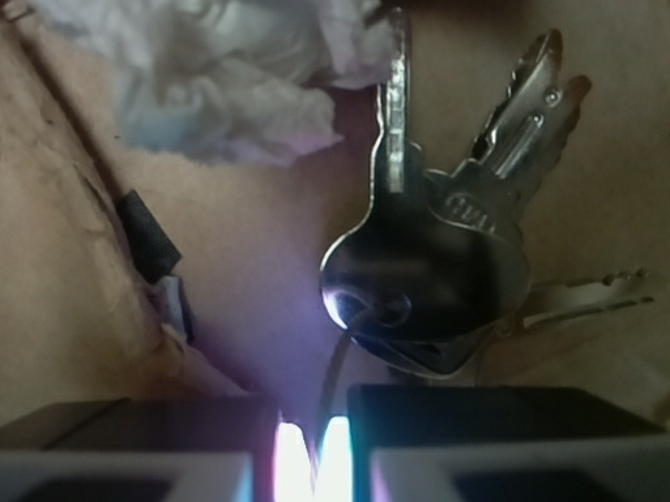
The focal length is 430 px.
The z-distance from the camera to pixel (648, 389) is 8.4 cm.
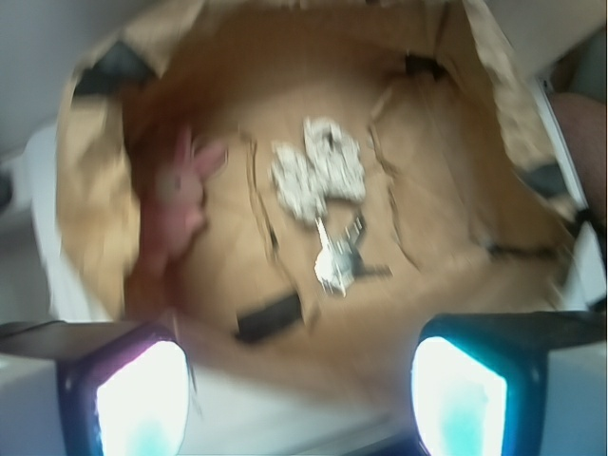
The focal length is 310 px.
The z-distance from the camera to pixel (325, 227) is 24.4 cm.
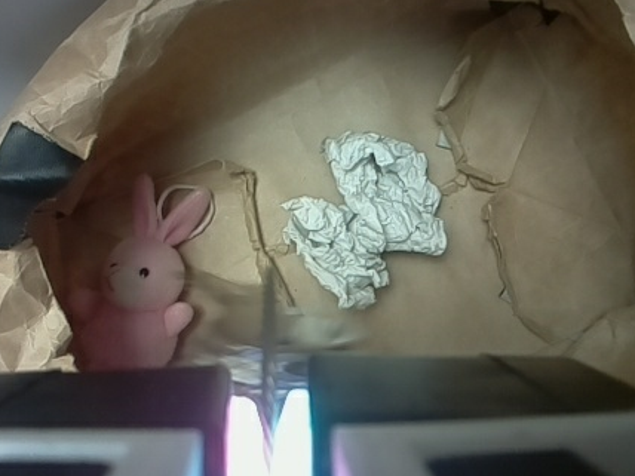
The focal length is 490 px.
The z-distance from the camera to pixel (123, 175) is 22.8 cm.
